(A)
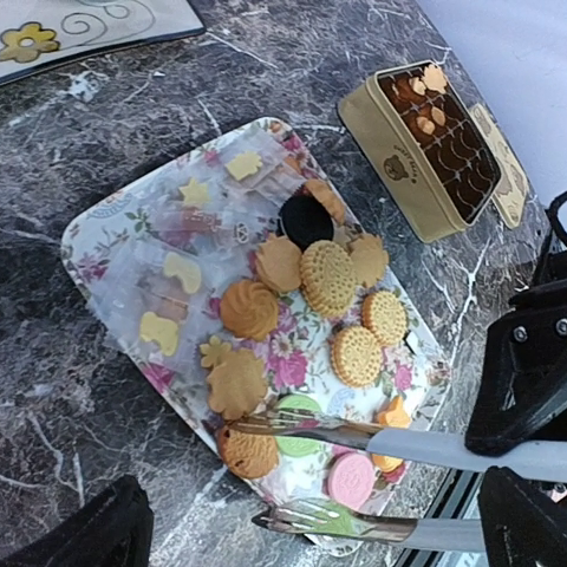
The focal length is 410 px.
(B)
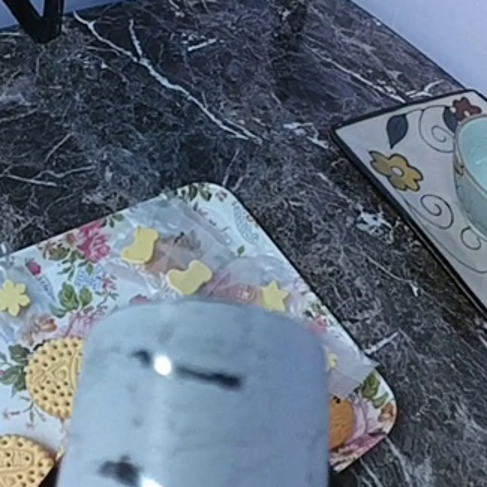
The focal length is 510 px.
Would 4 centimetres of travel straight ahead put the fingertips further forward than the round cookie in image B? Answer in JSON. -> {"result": false}
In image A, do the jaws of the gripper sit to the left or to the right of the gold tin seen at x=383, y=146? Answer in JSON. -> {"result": "left"}
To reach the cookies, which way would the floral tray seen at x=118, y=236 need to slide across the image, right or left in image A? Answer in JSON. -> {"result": "right"}
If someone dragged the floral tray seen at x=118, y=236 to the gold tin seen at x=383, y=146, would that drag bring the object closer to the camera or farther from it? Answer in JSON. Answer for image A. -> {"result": "farther"}
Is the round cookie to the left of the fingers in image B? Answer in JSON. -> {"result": true}
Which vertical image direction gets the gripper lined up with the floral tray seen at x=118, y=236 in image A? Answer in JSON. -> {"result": "up"}
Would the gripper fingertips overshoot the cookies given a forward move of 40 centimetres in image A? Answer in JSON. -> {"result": true}
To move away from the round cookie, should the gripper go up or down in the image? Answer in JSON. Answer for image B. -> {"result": "up"}
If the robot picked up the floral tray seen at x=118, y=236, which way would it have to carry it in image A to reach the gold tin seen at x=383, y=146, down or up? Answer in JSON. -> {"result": "up"}
